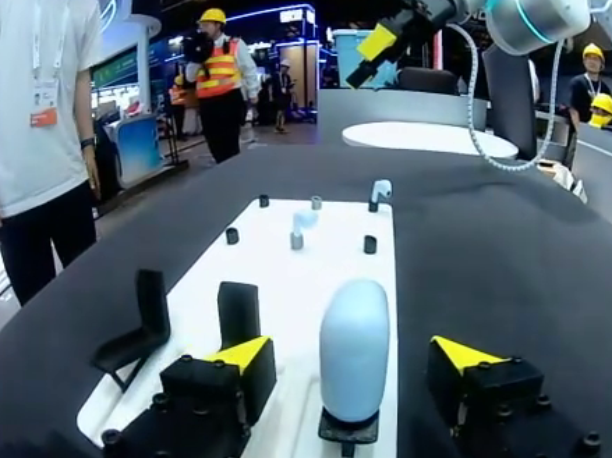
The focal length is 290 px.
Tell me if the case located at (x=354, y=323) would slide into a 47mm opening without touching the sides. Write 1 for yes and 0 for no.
1
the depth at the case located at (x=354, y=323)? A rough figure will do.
approximately 9cm
